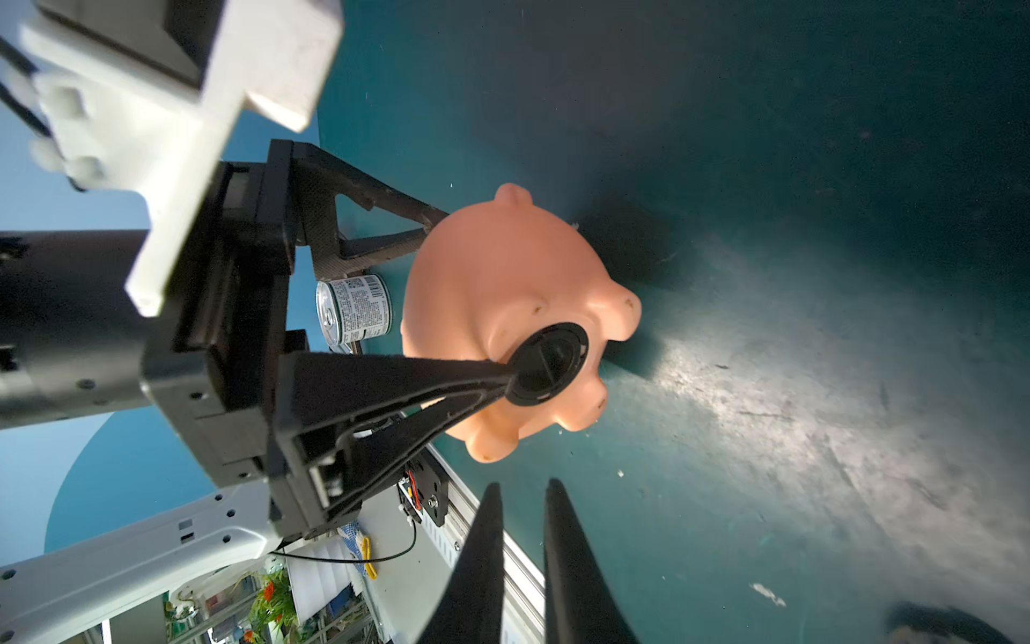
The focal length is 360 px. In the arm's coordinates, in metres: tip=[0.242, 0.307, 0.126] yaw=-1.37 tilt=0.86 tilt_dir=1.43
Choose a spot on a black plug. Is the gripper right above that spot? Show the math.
Black plug: at (548, 363)
Spot straight below the gripper: (699, 384)
Gap right in the picture ≈ -0.036 m
Gap up in the picture ≈ 0.017 m
Picture right, in the arm's axes = (cos(yaw), sin(yaw)) = (cos(-1.37), sin(-1.37)) = (0.199, -0.980)
Picture up, in the arm's axes = (-sin(yaw), cos(yaw)) = (0.980, 0.199)
Move = gap right * picture right + gap up * picture up = -0.036 * (0.199, -0.980) + 0.017 * (0.980, 0.199) = (0.009, 0.039) m
New position = tip + move = (0.242, 0.307) + (0.009, 0.039) = (0.251, 0.346) m
Distance to move = sqrt(0.009^2 + 0.039^2) = 0.040 m
Lined up (within 0.02 m)? 0.040 >= 0.02, so no
